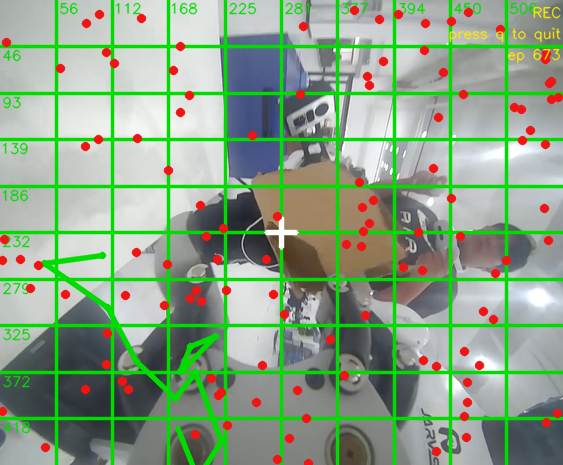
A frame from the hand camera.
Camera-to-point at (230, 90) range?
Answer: about 60.0 centimetres
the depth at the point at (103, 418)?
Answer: about 57.2 centimetres
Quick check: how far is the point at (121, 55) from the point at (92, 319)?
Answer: about 72.4 centimetres
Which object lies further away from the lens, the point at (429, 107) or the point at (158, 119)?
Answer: the point at (429, 107)
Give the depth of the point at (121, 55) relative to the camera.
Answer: about 25.8 centimetres
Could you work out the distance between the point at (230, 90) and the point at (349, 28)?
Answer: about 624.9 centimetres
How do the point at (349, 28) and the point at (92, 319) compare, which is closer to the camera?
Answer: the point at (92, 319)
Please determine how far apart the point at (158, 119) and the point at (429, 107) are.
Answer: about 818.8 centimetres
